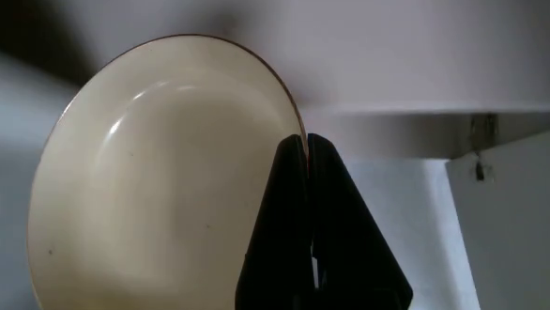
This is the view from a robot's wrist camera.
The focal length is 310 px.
1. What distance separates pixel (294,76) from the camera in inches? Round it.
11 inches
2. Ranking pixel (66,181) and pixel (466,17) by distance from the camera, which comes out farther?
pixel (466,17)
3. How far apart, point to point, are pixel (66,181) and pixel (430,7) in inches? Round it.
12 inches
4. Tell me the distance from the viewpoint to pixel (430,7). Give it in inches. Round it.
10 inches
5. Distance of pixel (93,211) from camera < 2.9 inches? (Y/N)
N
6. What's the camera's distance to pixel (365,144) in inches? Round it.
20 inches
